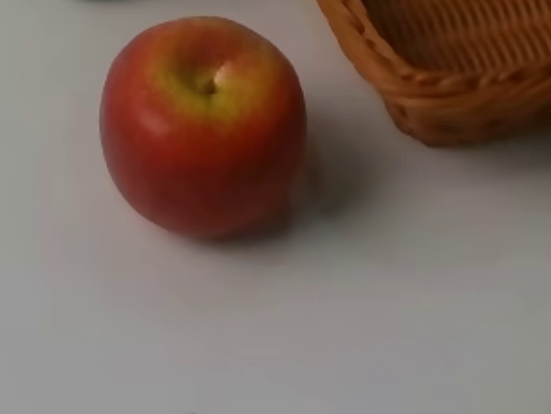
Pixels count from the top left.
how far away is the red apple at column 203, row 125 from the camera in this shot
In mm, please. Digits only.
374

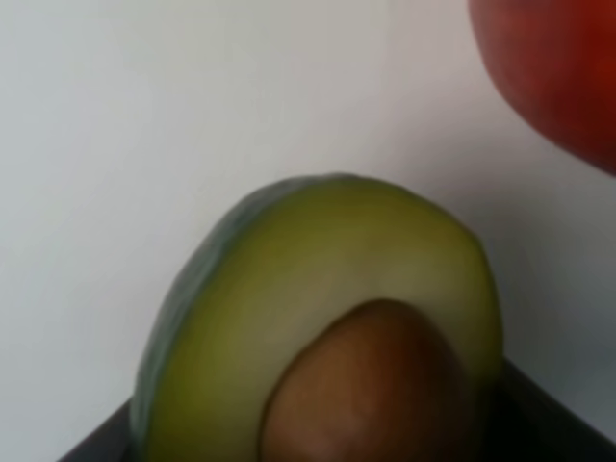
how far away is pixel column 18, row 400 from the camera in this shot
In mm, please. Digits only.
170

